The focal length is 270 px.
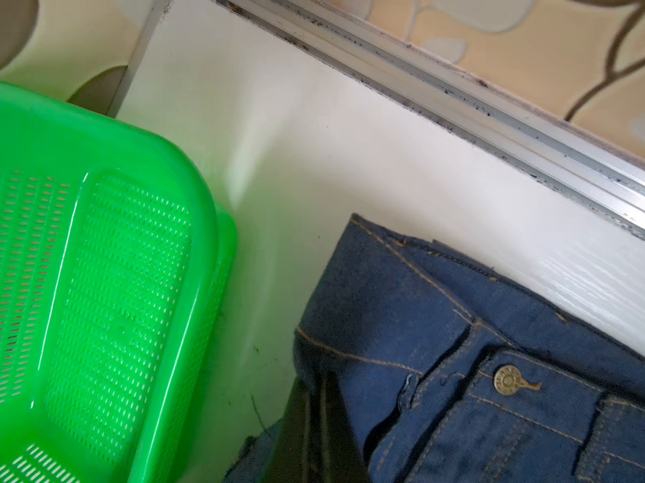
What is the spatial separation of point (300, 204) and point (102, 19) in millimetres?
267

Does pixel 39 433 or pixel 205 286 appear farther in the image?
pixel 39 433

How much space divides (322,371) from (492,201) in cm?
19.1

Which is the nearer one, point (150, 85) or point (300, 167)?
point (300, 167)

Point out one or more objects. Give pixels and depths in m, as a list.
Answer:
- brass button (507, 379): 0.195 m

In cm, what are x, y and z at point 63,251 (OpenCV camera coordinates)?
(-28.3, 1.0, 28.6)

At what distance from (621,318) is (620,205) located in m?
0.09

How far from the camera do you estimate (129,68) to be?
0.959 ft

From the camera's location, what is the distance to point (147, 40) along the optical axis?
280 mm

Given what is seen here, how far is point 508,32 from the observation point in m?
0.20

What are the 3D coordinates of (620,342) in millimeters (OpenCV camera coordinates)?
(202, 64, 193)

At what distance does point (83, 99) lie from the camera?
277 millimetres

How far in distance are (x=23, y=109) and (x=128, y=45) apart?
6.03 inches

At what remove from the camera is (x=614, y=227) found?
19.7cm

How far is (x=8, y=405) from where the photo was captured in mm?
289

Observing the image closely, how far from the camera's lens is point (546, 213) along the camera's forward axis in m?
0.20

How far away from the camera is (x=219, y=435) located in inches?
10.46

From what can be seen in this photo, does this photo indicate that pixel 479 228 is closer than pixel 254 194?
Yes
